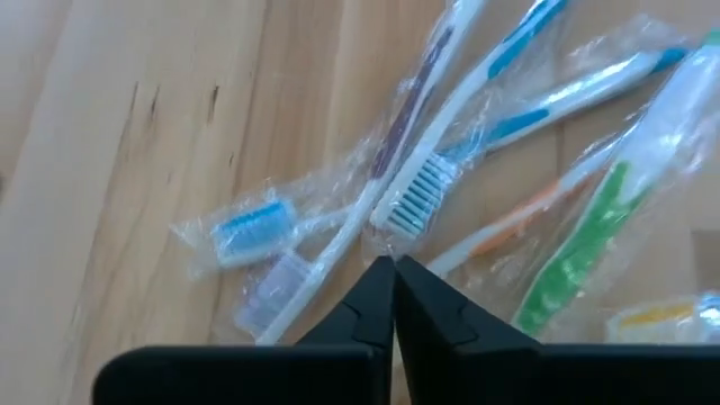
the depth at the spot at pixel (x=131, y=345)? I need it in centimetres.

The spot at pixel (x=131, y=345) is at a depth of 13.0cm.

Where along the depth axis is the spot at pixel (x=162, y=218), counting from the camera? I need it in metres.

The spot at pixel (x=162, y=218) is at a depth of 0.142m.

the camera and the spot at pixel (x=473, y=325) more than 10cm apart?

no

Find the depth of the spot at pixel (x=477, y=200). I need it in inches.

Seen from the camera, the spot at pixel (x=477, y=200) lies at a depth of 5.2in.

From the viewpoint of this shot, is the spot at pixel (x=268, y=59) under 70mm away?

no

